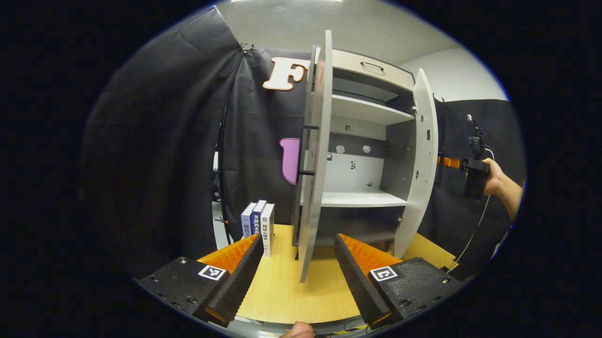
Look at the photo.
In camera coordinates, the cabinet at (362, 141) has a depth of 75.1 centimeters.
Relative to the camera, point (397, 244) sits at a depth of 49.1 centimeters.
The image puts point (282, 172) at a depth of 83.1 centimeters.
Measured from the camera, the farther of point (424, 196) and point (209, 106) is point (209, 106).
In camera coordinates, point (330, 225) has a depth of 67.4 centimeters.
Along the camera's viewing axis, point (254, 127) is 76.6 centimeters out.
